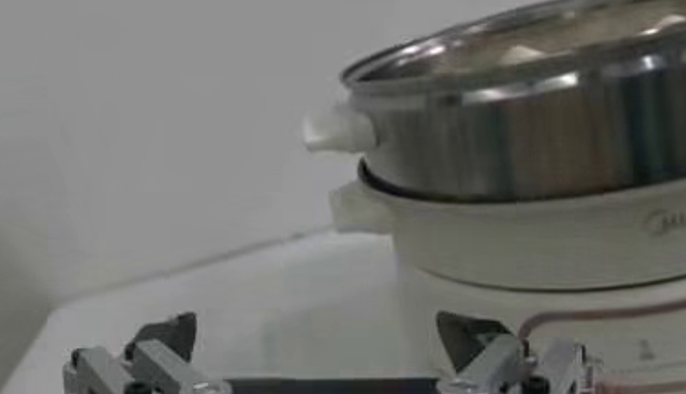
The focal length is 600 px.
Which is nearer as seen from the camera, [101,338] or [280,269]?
[101,338]

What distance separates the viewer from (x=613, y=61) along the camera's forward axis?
0.929ft

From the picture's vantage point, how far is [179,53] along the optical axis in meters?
0.69

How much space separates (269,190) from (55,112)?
0.906ft

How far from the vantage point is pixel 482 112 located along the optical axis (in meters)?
0.31

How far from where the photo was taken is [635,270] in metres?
0.32

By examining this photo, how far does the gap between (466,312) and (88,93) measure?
0.53 m

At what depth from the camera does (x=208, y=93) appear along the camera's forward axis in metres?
0.71

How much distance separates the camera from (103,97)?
691 millimetres

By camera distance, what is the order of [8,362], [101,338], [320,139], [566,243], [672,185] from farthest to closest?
[8,362], [101,338], [320,139], [566,243], [672,185]

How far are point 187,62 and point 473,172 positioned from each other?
469 mm

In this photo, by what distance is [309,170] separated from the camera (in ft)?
2.48

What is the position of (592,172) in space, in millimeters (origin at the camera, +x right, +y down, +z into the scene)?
(120, -12, 304)

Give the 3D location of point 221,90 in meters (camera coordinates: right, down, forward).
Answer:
(-0.148, -0.129, 0.711)

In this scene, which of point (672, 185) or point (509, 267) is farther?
point (509, 267)

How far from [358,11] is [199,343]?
0.42 metres

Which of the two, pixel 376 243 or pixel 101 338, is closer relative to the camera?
pixel 101 338

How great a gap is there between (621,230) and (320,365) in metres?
0.27

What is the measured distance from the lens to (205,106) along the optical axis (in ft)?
2.34

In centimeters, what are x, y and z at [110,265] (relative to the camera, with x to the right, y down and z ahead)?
(-30.1, 8.8, 75.1)

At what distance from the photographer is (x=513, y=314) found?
354 millimetres

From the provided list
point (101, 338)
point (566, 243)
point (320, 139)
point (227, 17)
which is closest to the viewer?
point (566, 243)

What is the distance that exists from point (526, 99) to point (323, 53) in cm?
45.2
